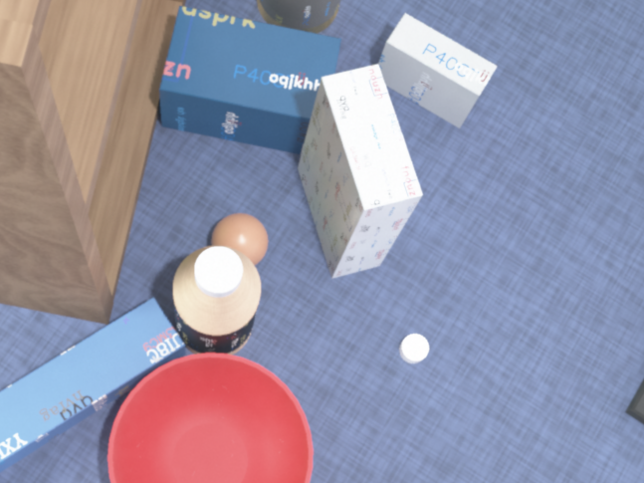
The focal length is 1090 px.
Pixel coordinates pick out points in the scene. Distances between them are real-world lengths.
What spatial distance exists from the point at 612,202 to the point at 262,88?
30.4 centimetres

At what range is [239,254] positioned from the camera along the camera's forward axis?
732 mm

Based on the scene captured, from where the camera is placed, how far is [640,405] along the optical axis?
83.2 cm

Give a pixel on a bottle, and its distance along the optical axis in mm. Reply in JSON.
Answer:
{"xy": [215, 300], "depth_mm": 701}

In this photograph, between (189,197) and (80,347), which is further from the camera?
(189,197)

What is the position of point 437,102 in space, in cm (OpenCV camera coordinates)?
(9.3, -11.2, 87.9)

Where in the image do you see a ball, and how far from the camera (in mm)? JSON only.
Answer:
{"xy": [242, 235], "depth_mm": 806}

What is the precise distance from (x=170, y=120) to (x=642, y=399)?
1.378 ft

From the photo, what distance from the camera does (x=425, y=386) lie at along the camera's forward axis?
833 mm

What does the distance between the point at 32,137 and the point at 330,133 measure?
0.290 m

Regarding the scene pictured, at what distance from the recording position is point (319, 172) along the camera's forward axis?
2.608ft

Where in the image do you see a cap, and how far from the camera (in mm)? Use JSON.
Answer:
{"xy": [413, 349], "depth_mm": 828}

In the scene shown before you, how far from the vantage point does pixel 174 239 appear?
2.769 feet

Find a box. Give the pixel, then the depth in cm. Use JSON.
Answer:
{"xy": [433, 70], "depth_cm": 84.0}

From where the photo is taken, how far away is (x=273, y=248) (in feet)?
2.791

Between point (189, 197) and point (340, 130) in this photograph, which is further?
point (189, 197)

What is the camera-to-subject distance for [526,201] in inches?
34.89

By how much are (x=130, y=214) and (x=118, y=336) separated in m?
0.100

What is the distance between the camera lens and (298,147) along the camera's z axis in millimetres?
863

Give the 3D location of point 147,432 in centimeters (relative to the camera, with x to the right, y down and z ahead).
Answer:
(-12.6, 13.8, 78.4)

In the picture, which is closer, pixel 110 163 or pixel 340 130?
pixel 340 130
